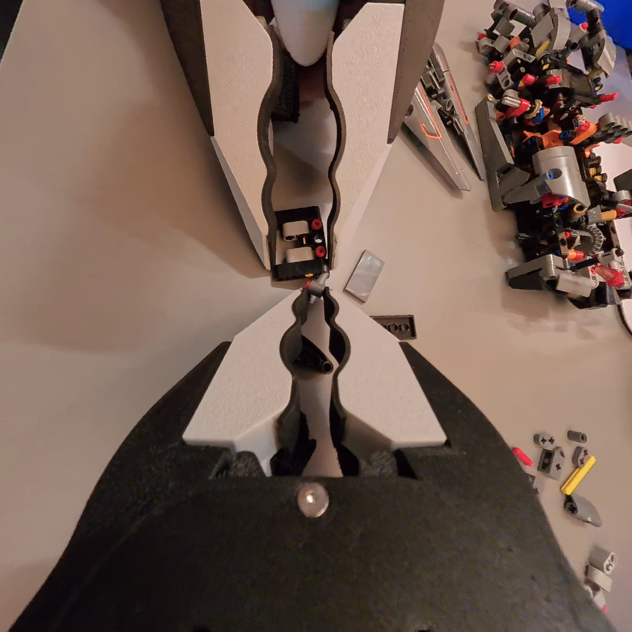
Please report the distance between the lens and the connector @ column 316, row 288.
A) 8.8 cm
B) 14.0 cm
B
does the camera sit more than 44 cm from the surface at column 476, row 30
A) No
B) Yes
A
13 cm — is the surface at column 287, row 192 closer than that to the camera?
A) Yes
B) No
B
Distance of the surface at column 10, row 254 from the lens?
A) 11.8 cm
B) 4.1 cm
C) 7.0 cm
A
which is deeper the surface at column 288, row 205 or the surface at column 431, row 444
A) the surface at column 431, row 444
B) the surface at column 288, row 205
B
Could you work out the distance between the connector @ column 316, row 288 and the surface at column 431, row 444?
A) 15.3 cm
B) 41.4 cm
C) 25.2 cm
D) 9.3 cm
D
